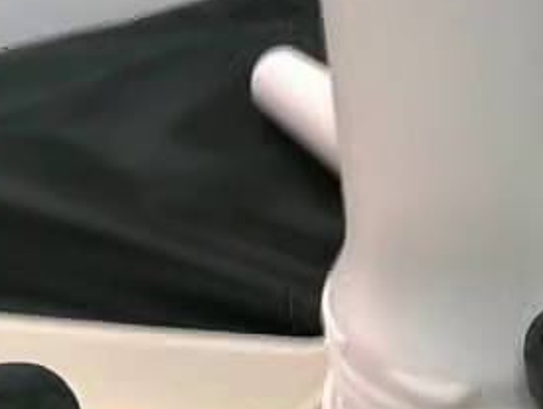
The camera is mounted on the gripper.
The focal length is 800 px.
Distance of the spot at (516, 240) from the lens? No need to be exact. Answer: 10 centimetres or so.
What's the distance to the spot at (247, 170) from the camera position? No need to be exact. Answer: Somewhere near 25 centimetres.
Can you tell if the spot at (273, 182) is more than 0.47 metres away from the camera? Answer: no
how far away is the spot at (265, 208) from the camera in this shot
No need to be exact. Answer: It's roughly 23 centimetres from the lens.
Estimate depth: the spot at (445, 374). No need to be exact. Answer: I'd estimate 11 centimetres.
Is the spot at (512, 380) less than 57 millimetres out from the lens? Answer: no
